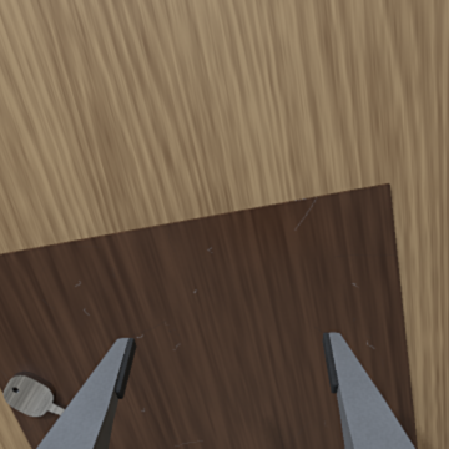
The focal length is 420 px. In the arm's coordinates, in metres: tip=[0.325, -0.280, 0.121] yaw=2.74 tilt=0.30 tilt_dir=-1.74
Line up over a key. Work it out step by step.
Key: at (31, 394)
Going straight down, the gripper lands at: (244, 261)
Error right in the image ≈ -0.119 m
Error up in the image ≈ -0.079 m
Image right, in the arm's axes = (cos(yaw), sin(yaw)) = (cos(2.74), sin(2.74)) = (-0.920, 0.391)
Image up, in the arm's axes = (-sin(yaw), cos(yaw)) = (-0.391, -0.920)
Move = error right × image right + error up × image up = -0.119 × (-0.920, 0.391) + (-0.079) × (-0.391, -0.920) = (0.140, 0.026) m
New position = tip + move = (0.325, -0.280) + (0.140, 0.026) = (0.465, -0.254) m
Length of the move = √(0.140² + 0.026²) = 0.142 m
Lined up already (within 0.02 m)? 0.142 ≥ 0.02, so no
